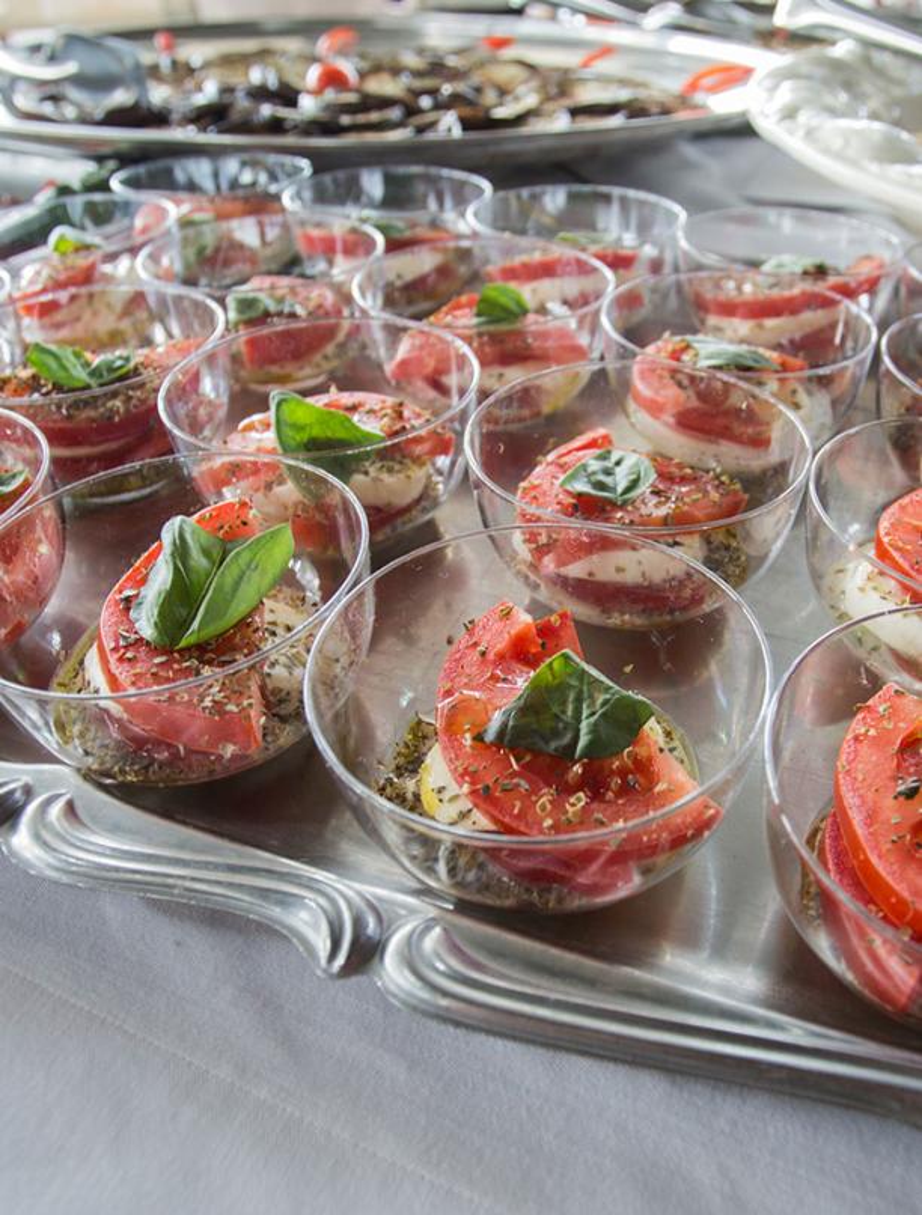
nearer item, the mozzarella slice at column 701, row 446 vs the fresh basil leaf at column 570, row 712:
fresh basil leaf
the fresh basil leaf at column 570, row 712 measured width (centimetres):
2.2
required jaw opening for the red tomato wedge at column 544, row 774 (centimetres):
3.9
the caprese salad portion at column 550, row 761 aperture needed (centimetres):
5.9
